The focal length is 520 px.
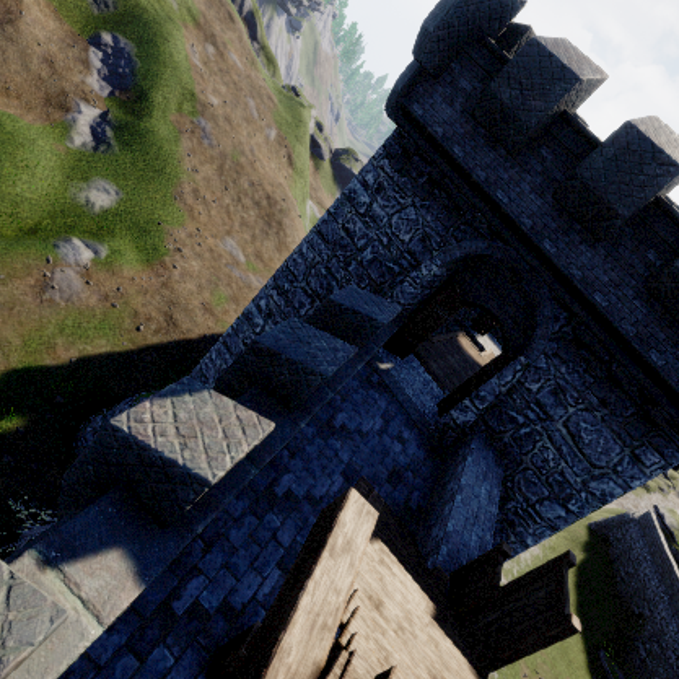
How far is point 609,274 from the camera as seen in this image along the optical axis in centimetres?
1032

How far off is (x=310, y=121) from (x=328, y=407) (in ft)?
151

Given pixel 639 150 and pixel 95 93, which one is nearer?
pixel 639 150

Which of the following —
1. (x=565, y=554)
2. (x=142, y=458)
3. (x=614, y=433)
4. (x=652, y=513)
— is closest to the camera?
(x=142, y=458)

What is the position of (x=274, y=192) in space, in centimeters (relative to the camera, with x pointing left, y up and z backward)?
(479, 1079, -3778)

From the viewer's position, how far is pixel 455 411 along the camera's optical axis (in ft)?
41.4

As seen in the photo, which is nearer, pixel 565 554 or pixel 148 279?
pixel 565 554

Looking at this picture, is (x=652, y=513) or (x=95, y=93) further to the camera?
(x=652, y=513)

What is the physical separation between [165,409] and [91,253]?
2157cm

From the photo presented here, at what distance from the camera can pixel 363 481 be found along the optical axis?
9.66 m

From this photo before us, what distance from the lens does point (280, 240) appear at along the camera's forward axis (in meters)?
36.5

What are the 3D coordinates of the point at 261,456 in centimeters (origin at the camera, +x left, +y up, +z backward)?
(108, -160, -721)

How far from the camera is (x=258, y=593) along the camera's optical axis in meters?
7.07

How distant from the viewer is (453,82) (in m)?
11.6

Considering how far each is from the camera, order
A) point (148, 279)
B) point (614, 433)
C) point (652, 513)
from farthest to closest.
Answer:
point (652, 513), point (148, 279), point (614, 433)

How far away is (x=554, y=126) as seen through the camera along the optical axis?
10538mm

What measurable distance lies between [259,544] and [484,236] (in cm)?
827

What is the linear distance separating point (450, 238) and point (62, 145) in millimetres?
25445

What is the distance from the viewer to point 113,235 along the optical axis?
26656mm

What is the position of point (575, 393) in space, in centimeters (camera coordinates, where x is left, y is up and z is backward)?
(-509, -114, -1132)

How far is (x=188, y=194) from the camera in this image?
31.9m

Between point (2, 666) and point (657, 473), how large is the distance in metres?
11.4

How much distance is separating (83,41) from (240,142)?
11.5m
